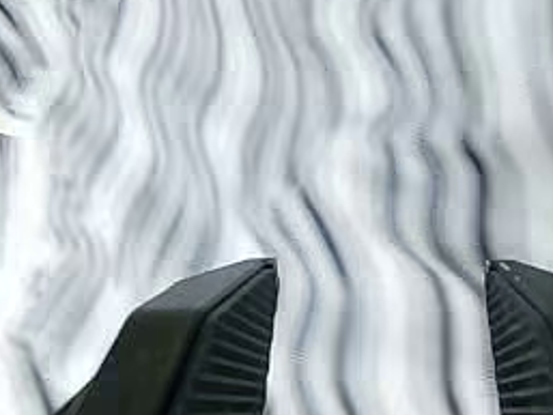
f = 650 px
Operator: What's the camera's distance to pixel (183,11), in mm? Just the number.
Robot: 210
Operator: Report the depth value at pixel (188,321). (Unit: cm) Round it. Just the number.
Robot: 7
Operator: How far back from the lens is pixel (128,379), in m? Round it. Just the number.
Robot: 0.07
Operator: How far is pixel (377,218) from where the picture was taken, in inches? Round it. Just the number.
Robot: 6
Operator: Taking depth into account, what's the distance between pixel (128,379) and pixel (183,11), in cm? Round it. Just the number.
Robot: 16
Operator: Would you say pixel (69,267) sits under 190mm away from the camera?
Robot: no
